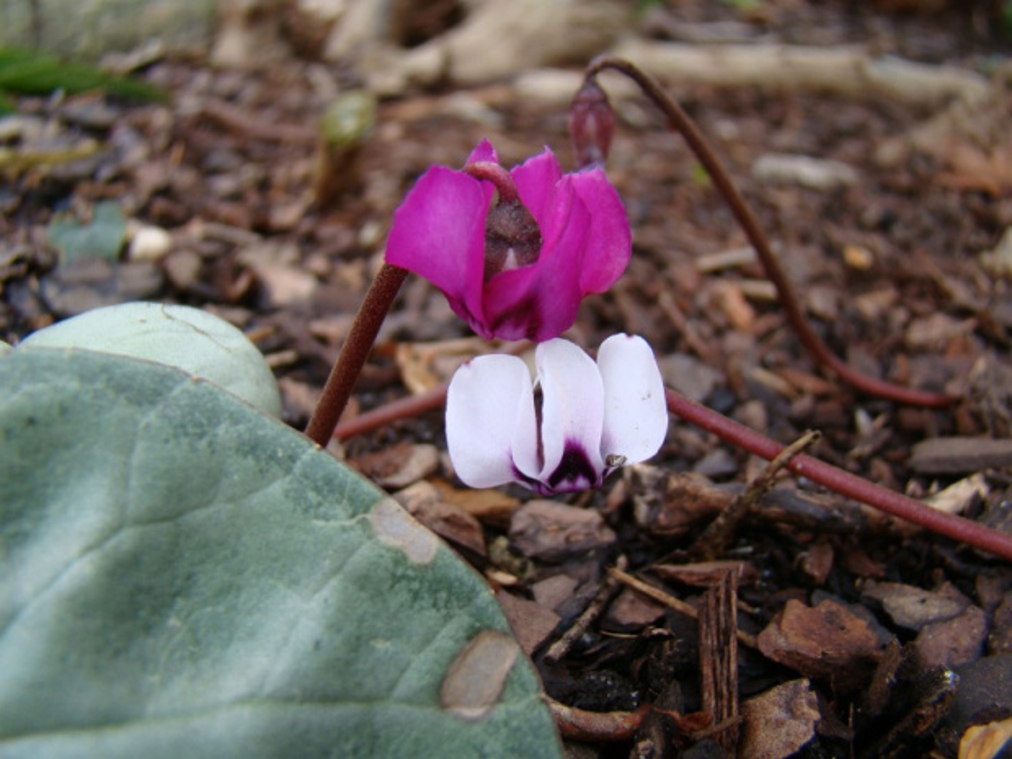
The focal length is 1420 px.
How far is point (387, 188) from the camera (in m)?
0.209
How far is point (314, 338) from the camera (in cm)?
17.1
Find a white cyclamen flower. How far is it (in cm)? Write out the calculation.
Pixel: (563, 418)
Opposite edges: (446, 436), (663, 395)
Size in pixels = √((663 − 446)² + (436 − 395)²) = 221 px
True size ≈ 1.7 cm
Depth = focal length × true size / size in pixels = 1420 × 1.7 / 221 = 10.9 cm
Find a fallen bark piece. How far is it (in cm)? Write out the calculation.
Pixel: (823, 642)
Opposite edges: (766, 627), (878, 656)
Size in pixels = √((878 − 766)² + (656 − 627)²) = 116 px
True size ≈ 1.0 cm
Depth = focal length × true size / size in pixels = 1420 × 1.0 / 116 = 12.2 cm
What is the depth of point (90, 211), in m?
0.187
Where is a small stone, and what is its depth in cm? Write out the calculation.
Pixel: (557, 531)
Opposite edges: (510, 528), (614, 534)
Size in pixels = √((614 − 510)² + (534 − 528)²) = 104 px
True size ≈ 1.0 cm
Depth = focal length × true size / size in pixels = 1420 × 1.0 / 104 = 13.7 cm
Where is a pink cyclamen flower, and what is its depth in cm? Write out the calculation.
Pixel: (511, 242)
Opposite edges: (390, 232), (629, 252)
Size in pixels = √((629 − 390)² + (252 − 232)²) = 240 px
True size ≈ 1.8 cm
Depth = focal length × true size / size in pixels = 1420 × 1.8 / 240 = 10.7 cm
